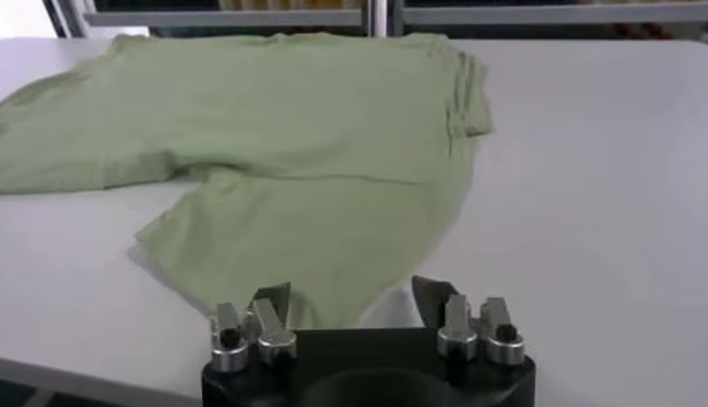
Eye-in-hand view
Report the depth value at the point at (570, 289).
around 24.7 cm
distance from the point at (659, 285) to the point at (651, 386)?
around 7.2 cm
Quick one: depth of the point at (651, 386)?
around 20.0 cm
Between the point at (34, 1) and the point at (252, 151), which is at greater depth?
the point at (34, 1)
